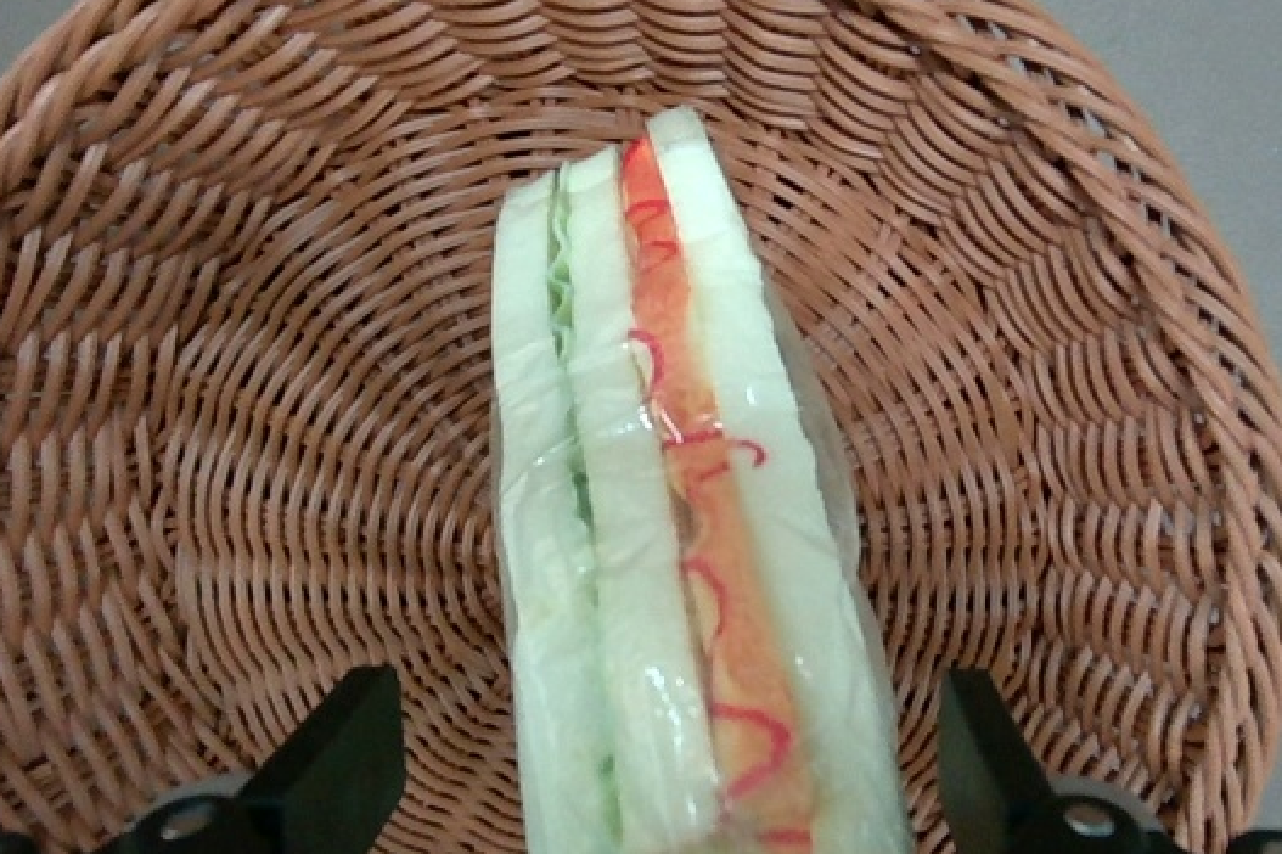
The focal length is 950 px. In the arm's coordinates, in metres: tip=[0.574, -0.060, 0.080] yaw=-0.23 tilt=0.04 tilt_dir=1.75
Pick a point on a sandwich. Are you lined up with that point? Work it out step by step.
Sandwich: pixel (682, 592)
Spot straight below the gripper: (678, 687)
Offset right in the image ≈ 0.003 m
Offset up in the image ≈ 0.027 m
Image right, in the arm's axes = (cos(yaw), sin(yaw)) = (cos(-0.23), sin(-0.23)) = (0.974, -0.228)
Image up, in the arm's axes = (-sin(yaw), cos(yaw)) = (0.228, 0.974)
Move = offset right × image right + offset up × image up = 0.003 × (0.974, -0.228) + 0.027 × (0.228, 0.974) = (0.009, 0.026) m
New position = tip + move = (0.574, -0.060) + (0.009, 0.026) = (0.583, -0.034) m
Length of the move = √(0.009² + 0.026²) = 0.028 m
Lined up (within 0.02 m)? 0.028 ≥ 0.02, so no
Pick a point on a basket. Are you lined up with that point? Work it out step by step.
Basket: pixel (259, 346)
Spot straight below the gripper: (678, 687)
Offset right in the image ≈ -0.104 m
Offset up in the image ≈ 0.055 m
Image right, in the arm's axes = (cos(yaw), sin(yaw)) = (cos(-0.23), sin(-0.23)) = (0.974, -0.228)
Image up, in the arm's axes = (-sin(yaw), cos(yaw)) = (0.228, 0.974)
Move = offset right × image right + offset up × image up = -0.104 × (0.974, -0.228) + 0.055 × (0.228, 0.974) = (-0.089, 0.077) m
New position = tip + move = (0.574, -0.060) + (-0.089, 0.077) = (0.485, 0.017) m
Length of the move = √((-0.089)² + 0.077²) = 0.118 m
Lined up (within 0.02 m)? 0.118 ≥ 0.02, so no
